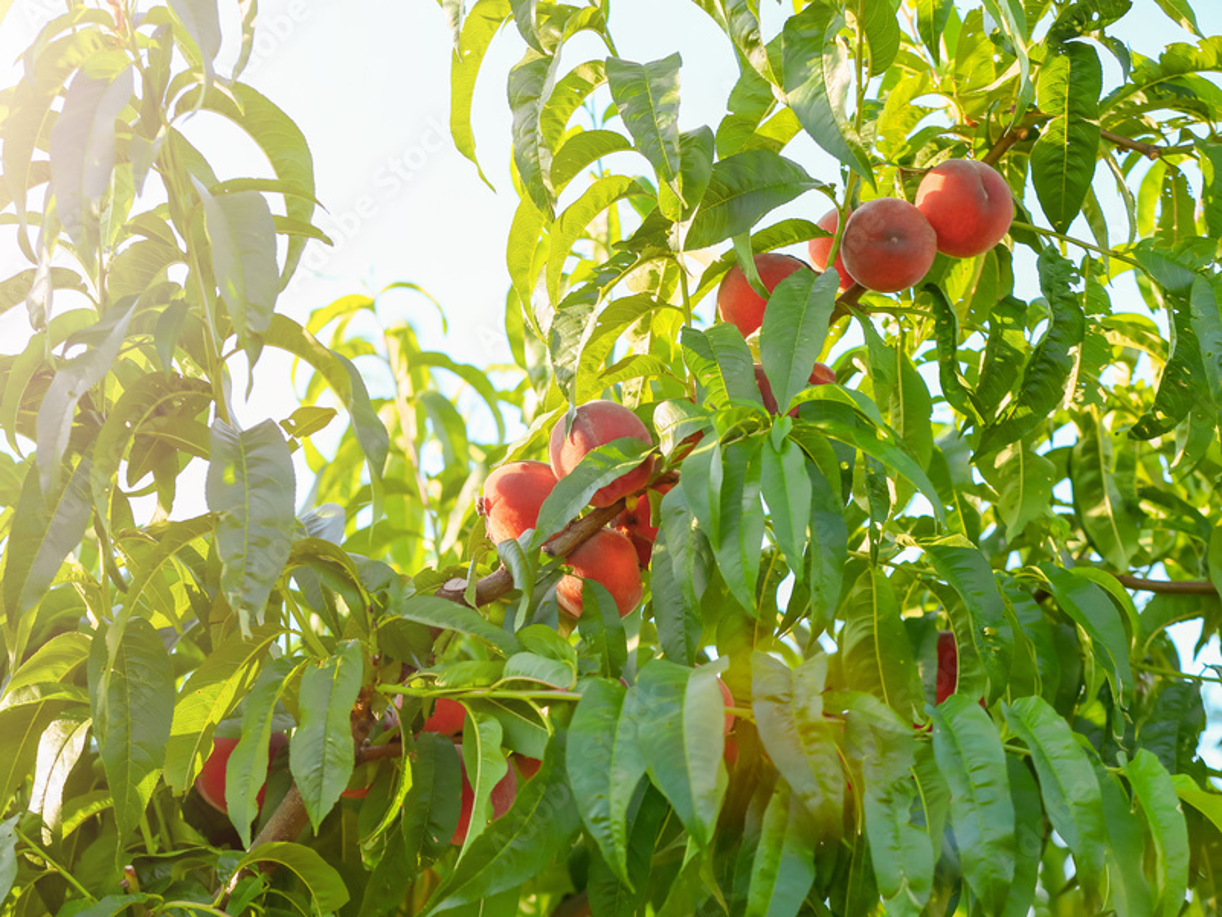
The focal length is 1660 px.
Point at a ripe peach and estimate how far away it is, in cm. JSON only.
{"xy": [966, 206], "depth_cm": 122.1}
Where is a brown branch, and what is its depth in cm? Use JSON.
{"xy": [553, 546], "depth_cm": 119.4}
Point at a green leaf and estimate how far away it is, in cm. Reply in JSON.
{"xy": [890, 806], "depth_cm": 92.9}
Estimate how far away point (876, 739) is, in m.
0.96
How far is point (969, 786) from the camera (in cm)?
93.6
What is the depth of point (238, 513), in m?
0.96
